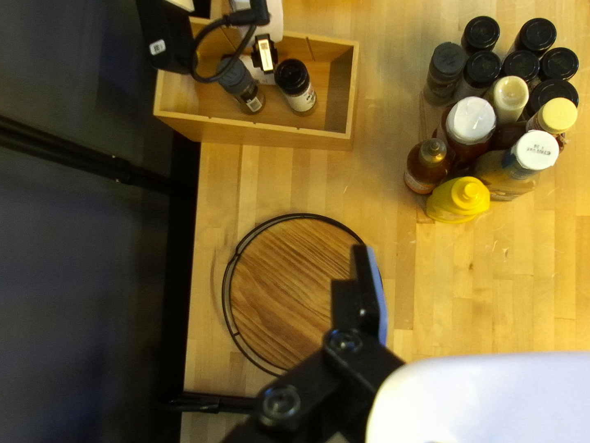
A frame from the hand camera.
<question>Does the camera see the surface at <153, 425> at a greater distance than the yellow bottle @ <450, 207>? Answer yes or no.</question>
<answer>Yes.</answer>
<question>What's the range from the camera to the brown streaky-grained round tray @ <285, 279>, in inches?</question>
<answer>25.7 in.</answer>
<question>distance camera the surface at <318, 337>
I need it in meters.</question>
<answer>0.634 m.</answer>
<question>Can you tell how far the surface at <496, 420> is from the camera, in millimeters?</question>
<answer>67 mm.</answer>
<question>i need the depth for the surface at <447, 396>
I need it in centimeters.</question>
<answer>7.1 cm.</answer>
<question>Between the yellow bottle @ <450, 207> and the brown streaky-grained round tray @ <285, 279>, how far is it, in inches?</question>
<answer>10.4 in.</answer>
